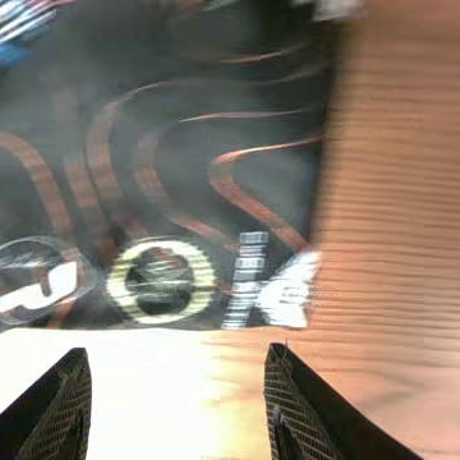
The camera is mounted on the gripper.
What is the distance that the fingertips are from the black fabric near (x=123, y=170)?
The Euclidean distance from the gripper fingertips to the black fabric near (x=123, y=170) is 0.097 m.
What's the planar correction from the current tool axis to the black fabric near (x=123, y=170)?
Aligning the claw with the black fabric near (x=123, y=170) in the gripper frame takes 0.022 m to the left and 0.022 m up.
